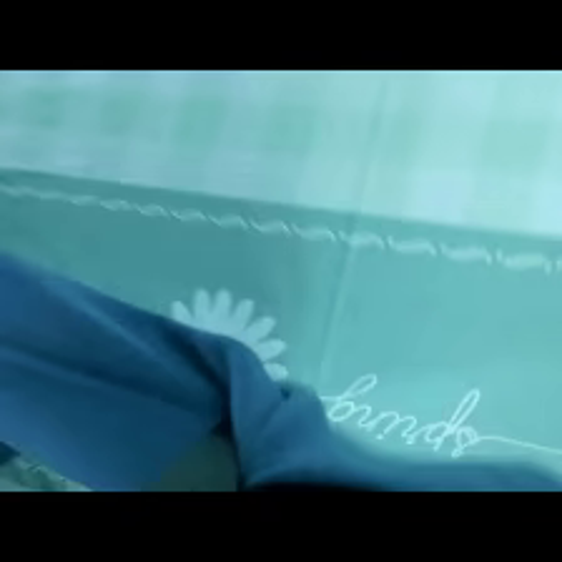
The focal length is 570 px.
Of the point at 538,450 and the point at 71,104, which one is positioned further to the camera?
the point at 71,104

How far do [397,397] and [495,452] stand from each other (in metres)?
0.067

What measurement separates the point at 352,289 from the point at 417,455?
0.120 meters

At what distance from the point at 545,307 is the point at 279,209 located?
7.60 inches

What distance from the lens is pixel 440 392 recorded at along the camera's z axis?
375mm

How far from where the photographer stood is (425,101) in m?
0.416

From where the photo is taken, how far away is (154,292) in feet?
1.495

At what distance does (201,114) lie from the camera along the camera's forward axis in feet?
1.521

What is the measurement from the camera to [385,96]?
0.427 m

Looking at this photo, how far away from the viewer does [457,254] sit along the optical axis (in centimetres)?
38.7

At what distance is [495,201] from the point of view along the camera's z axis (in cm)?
38.5

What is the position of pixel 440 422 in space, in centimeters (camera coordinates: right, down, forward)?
(12.7, 7.2, 37.3)

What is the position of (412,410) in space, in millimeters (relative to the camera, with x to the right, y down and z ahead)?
(111, 65, 380)

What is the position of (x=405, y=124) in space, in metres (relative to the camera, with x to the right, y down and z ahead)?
(0.117, -0.137, 0.418)

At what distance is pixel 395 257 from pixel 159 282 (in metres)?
0.182

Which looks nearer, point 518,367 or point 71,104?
point 518,367

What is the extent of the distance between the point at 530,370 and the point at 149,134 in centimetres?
33.5

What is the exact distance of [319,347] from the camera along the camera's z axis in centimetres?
40.9

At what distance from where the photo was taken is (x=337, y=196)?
425 millimetres
